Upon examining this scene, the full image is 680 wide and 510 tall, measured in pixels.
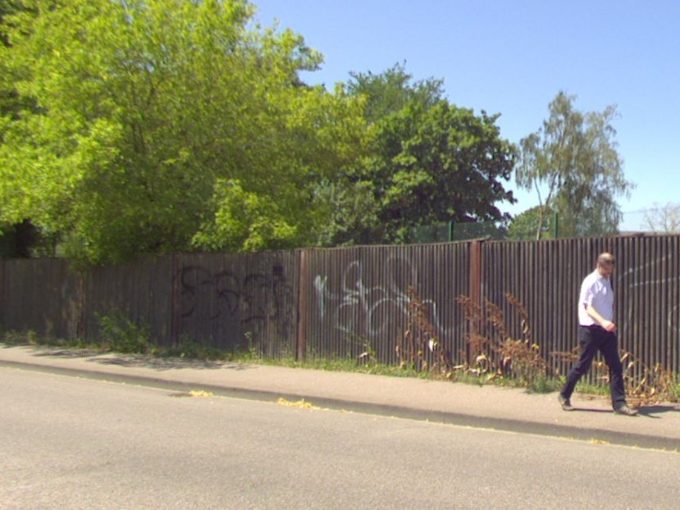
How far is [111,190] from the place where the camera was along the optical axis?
57.3ft

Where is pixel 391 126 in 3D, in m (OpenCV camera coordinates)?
(4.25, -9.97, 66.15)

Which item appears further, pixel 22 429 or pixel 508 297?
pixel 508 297

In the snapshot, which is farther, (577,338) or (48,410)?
(48,410)

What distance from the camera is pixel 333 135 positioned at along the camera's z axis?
2050cm

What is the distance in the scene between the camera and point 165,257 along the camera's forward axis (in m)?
18.4

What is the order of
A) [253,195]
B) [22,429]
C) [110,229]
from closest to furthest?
[22,429]
[253,195]
[110,229]

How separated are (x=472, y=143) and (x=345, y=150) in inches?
1816

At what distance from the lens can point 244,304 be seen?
646 inches

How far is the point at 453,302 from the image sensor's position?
1258 centimetres

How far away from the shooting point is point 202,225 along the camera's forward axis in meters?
17.3

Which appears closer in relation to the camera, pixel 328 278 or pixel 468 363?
pixel 468 363

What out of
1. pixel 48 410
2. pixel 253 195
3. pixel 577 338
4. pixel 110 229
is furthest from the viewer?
pixel 110 229

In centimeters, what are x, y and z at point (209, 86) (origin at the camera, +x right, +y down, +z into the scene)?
(-282, -370, 1944)

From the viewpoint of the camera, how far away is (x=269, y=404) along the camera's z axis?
38.3 ft

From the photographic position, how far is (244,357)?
53.3ft

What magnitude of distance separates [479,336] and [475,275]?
935mm

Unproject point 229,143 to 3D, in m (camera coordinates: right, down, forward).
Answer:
(-2.12, -2.17, 17.17)

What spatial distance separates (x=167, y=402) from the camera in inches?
474

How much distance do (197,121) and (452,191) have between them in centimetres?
4836

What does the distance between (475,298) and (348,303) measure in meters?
2.78

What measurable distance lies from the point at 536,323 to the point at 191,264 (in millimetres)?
8561

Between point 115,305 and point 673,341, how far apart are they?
44.6 ft
